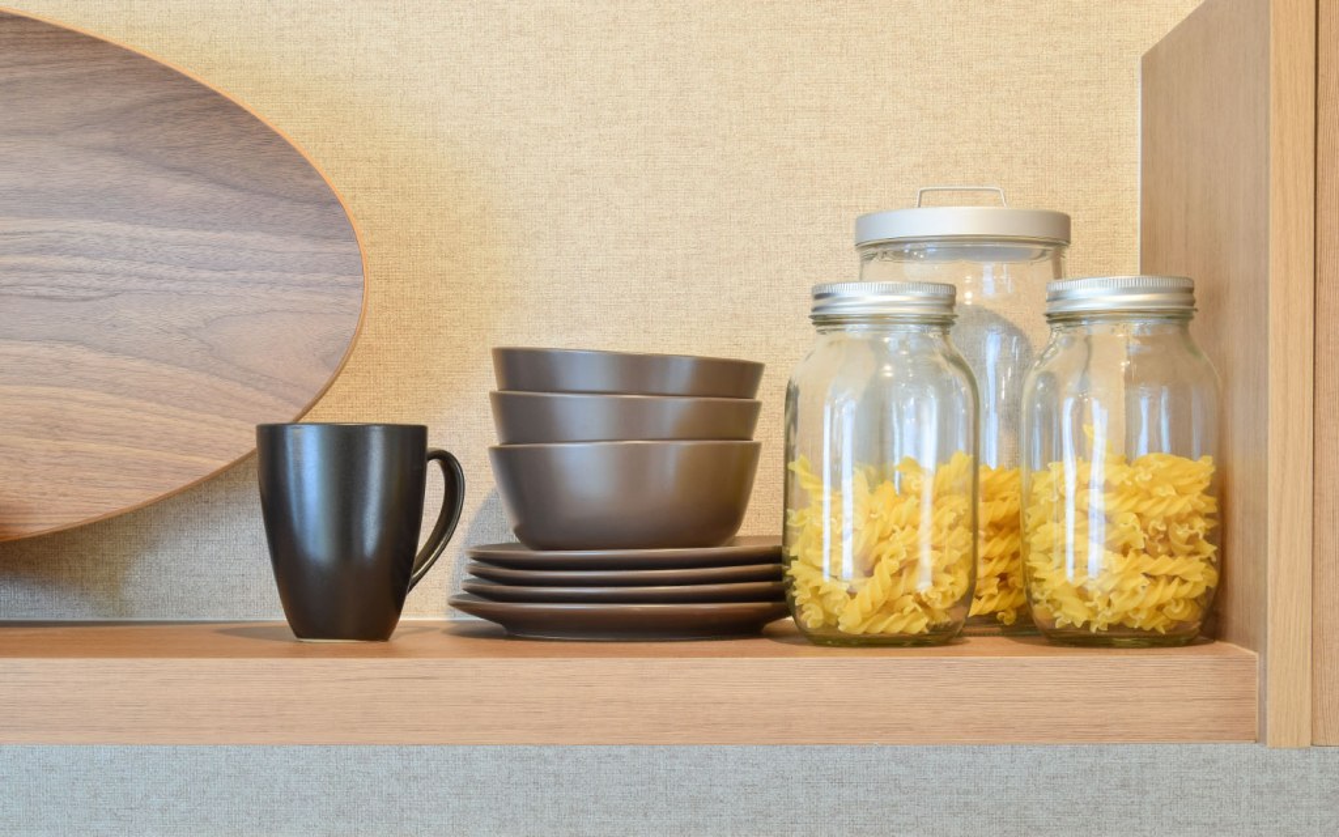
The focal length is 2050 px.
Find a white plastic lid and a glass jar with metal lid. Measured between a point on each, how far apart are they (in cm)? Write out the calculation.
White plastic lid: pixel (963, 221), depth: about 121.1 cm
Glass jar with metal lid: pixel (989, 347), depth: about 124.3 cm
Gap in the image plane: about 7.6 cm
Depth gap = 124.3 - 121.1 = 3.2 cm
Distance = sqrt(gap in the image plane^2 + depth gap^2) = sqrt(7.6^2 + 3.2^2) = 8.2 cm
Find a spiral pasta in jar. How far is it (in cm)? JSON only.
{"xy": [1121, 466], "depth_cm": 113.6}
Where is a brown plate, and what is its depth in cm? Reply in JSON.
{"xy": [625, 619], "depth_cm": 114.9}
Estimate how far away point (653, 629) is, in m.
1.156
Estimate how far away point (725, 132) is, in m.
1.373
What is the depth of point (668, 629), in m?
1.157
